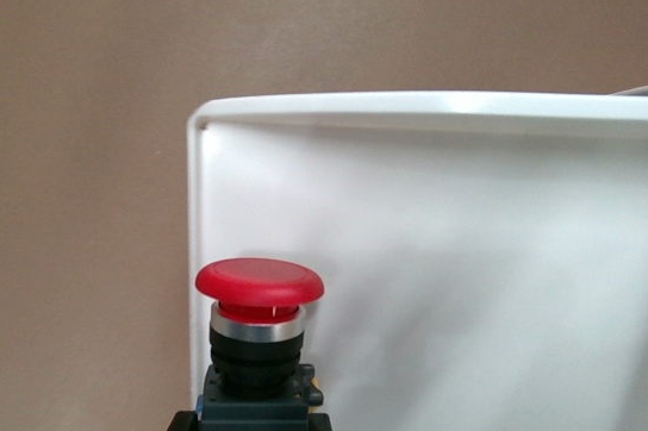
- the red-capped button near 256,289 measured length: 3.6 centimetres
